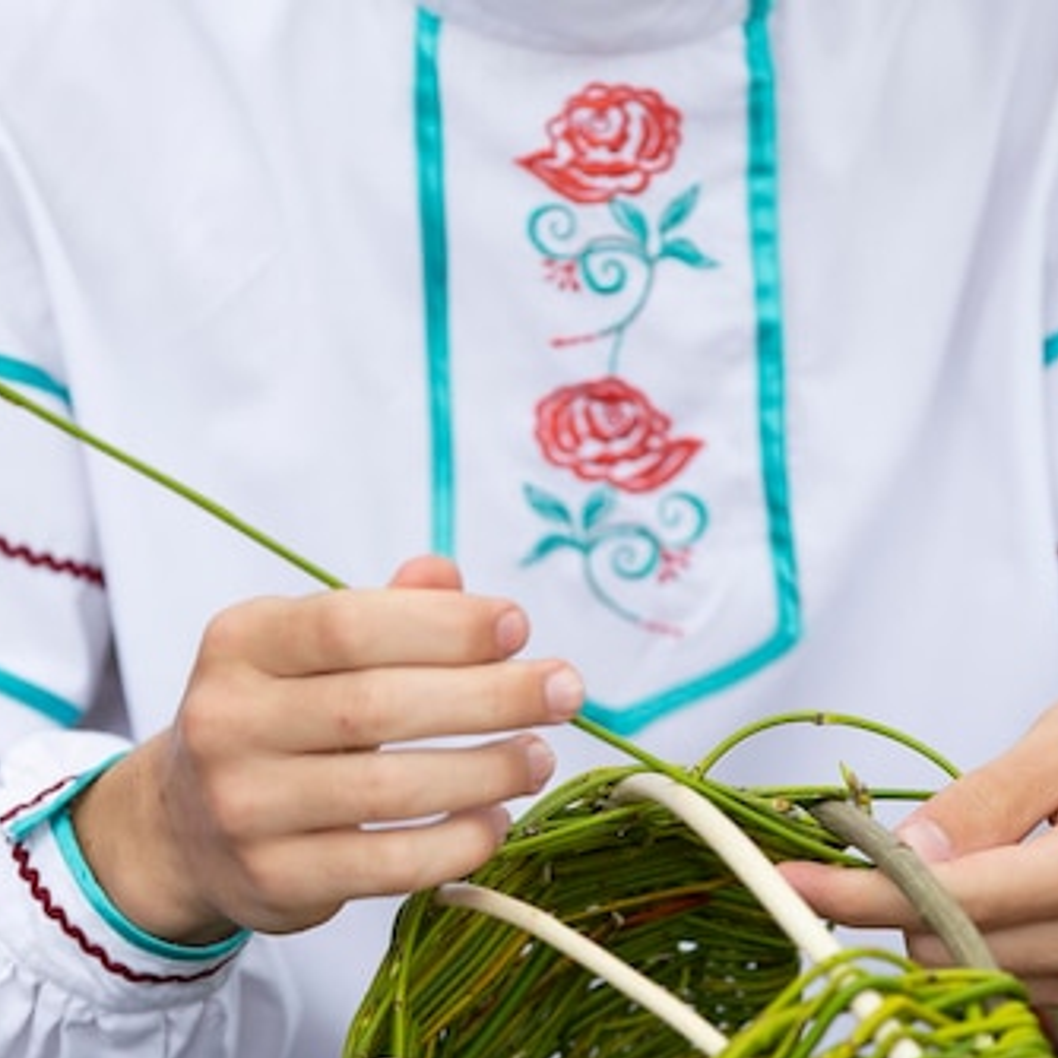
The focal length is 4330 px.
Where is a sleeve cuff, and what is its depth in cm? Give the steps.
Location: (93, 885)
Endpoints: (39, 803), (194, 961)
Size in pixels = √((194 - 39)² + (961 - 803)²) = 221 px
Real size ≈ 6.0 cm
Depth = focal length · real size / size in pixels = 4330 · 6.0 / 221 = 117.6 cm
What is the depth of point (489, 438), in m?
1.275
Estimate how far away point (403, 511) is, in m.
1.277
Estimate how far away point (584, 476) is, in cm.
127.2
